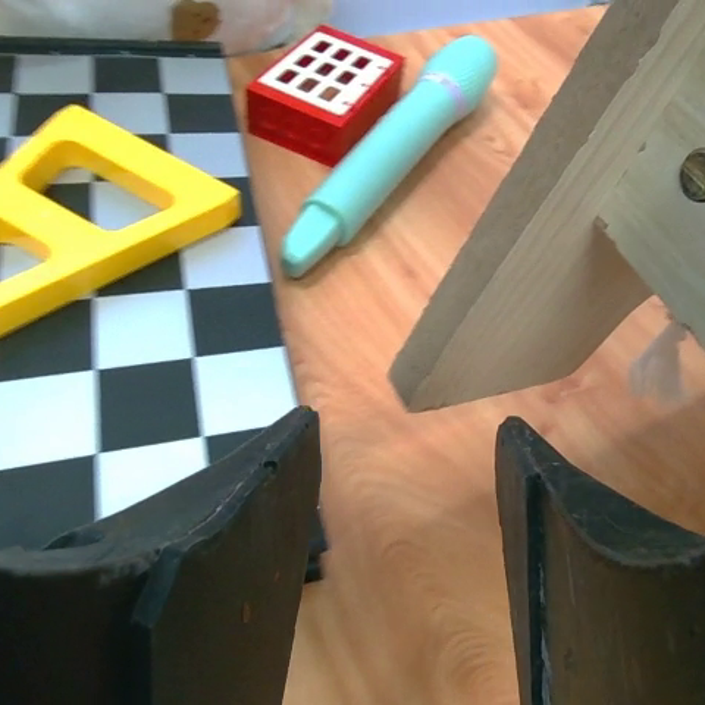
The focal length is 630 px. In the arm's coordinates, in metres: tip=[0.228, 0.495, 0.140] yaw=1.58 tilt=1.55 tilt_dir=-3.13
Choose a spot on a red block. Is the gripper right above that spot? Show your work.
Red block: at (326, 88)
Spot straight below the gripper: (358, 590)
Gap right in the image: about -0.044 m
Gap up in the image: about 0.281 m
Image right, in the arm's axes = (cos(yaw), sin(yaw)) = (cos(1.58), sin(1.58)) = (-0.009, 1.000)
Image up, in the arm's axes = (-sin(yaw), cos(yaw)) = (-1.000, -0.009)
Move = gap right * image right + gap up * image up = -0.044 * (-0.009, 1.000) + 0.281 * (-1.000, -0.009) = (-0.281, -0.047) m
Goal = tip + move = (0.228, 0.495) + (-0.281, -0.047) = (-0.053, 0.448) m
Length of the move = sqrt((-0.281)^2 + (-0.047)^2) = 0.285 m
Lined up (within 0.02 m)? 0.285 >= 0.02, so no
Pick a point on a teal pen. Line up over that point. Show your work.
Teal pen: at (448, 91)
Spot straight below the gripper: (358, 590)
Gap right in the image: about 0.030 m
Gap up in the image: about 0.295 m
Image right, in the arm's axes = (cos(yaw), sin(yaw)) = (cos(1.58), sin(1.58)) = (-0.009, 1.000)
Image up, in the arm's axes = (-sin(yaw), cos(yaw)) = (-1.000, -0.009)
Move = gap right * image right + gap up * image up = 0.030 * (-0.009, 1.000) + 0.295 * (-1.000, -0.009) = (-0.295, 0.027) m
Goal = tip + move = (0.228, 0.495) + (-0.295, 0.027) = (-0.067, 0.522) m
Length of the move = sqrt((-0.295)^2 + 0.027^2) = 0.296 m
Lined up already (within 0.02 m)? 0.296 >= 0.02, so no
